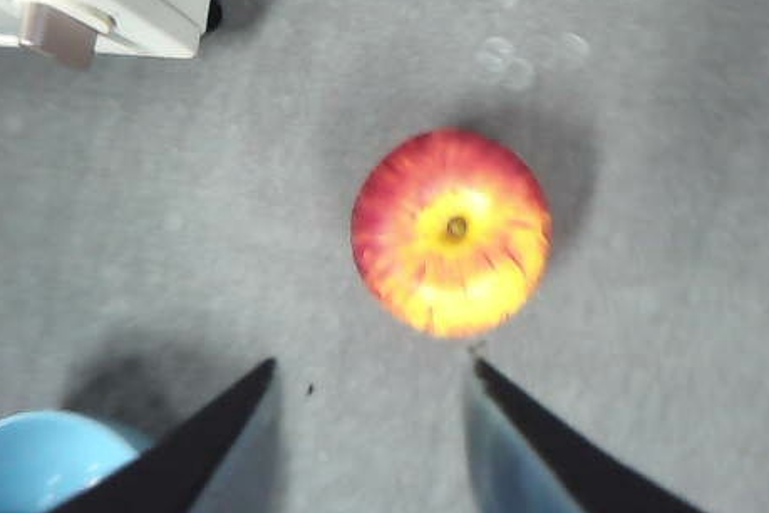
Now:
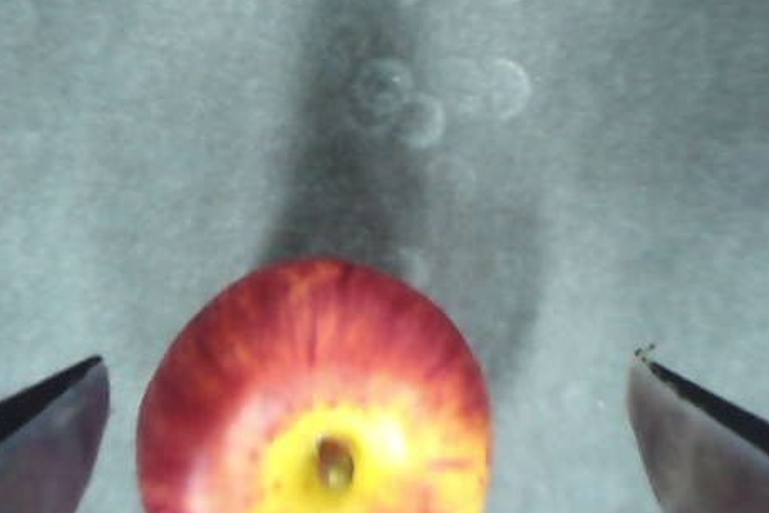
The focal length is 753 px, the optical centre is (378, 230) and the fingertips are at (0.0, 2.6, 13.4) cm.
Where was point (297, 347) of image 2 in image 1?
[436, 160]
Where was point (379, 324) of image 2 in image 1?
[479, 150]
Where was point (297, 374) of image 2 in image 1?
[436, 173]
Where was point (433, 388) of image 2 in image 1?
[509, 183]
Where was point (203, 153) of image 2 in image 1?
[385, 102]
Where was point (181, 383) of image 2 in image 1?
[376, 180]
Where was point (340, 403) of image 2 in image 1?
[458, 188]
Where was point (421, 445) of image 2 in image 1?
[502, 210]
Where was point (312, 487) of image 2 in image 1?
[444, 238]
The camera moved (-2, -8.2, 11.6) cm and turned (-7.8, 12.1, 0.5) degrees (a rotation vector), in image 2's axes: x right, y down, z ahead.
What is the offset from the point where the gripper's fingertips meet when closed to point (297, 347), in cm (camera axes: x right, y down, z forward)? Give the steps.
Same point in image 1: (436, 160)
Lens distortion: small
Without the rotation = (436, 160) rotated by (7.8, -12.1, -0.5) degrees = (274, 54)
Parallax in y = 54 - 347 = -293 px
Pixels from centre = 54 - 230 = -176 px
Depth = (focal length · move down - pixels from centre · move ahead) / parallax = (753 · (-8.2) - (-176) · 11.6) / (-293) = (-6174.6 - (-2041.6)) / (-293) = -4133 / (-293) = 14.1 cm
Right of the camera = (x - centre x) · depth / focal length = (297 - 378) · 14.1 / 753 = -1.5 cm
Down from the camera = (y - centre y) · depth / focal length = (347 - 230) · 14.1 / 753 = 2.2 cm
Offset = (right, down, depth) - fingertips = (-1.5, 2.2, 14.1) - (0.0, 2.6, 13.4) = (-1.5, -0.4, 0.7) cm
If I closed now, would that point be between the fingertips? maybe
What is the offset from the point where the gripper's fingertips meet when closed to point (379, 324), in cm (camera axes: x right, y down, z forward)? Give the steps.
Same point in image 1: (479, 150)
Lens distortion: small
Without the rotation = (479, 150) rotated by (7.8, -12.1, -0.5) degrees = (318, 44)
Parallax in y = 44 - 324 = -280 px
Pixels from centre = 44 - 230 = -186 px
Depth = (focal length · move down - pixels from centre · move ahead) / parallax = (753 · (-8.2) - (-186) · 11.6) / (-280) = (-6174.6 - (-2157.6)) / (-280) = -4017 / (-280) = 14.3 cm
Right of the camera = (x - centre x) · depth / focal length = (379 - 378) · 14.3 / 753 = 0.0 cm
Down from the camera = (y - centre y) · depth / focal length = (324 - 230) · 14.3 / 753 = 1.8 cm
Offset = (right, down, depth) - fingertips = (0.0, 1.8, 14.3) - (0.0, 2.6, 13.4) = (0.0, -0.8, 0.9) cm
If I closed now, would that point be between the fingertips? maybe
